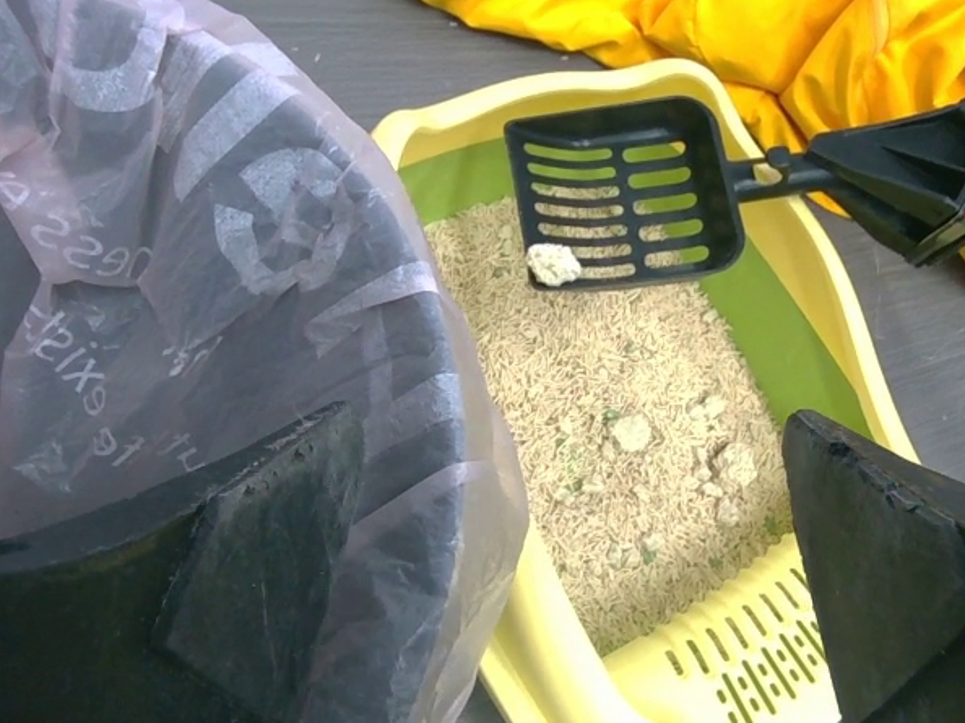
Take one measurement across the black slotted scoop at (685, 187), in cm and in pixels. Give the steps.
Actual span ≈ 15.9 cm
Edges: (521, 211), (820, 168)
Span in pixels = sqrt((820 - 521)^2 + (211 - 168)^2) = 302 px
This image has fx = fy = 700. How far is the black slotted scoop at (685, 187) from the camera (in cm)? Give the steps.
Distance from the camera = focal length * actual span / span in pixels = 700 * 15.9 / 302 = 36.9 cm
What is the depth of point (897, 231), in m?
0.381
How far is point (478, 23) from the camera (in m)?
0.553
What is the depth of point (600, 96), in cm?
38.0
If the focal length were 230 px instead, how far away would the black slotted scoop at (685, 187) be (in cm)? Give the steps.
Distance from the camera = focal length * actual span / span in pixels = 230 * 15.9 / 302 = 12.1 cm
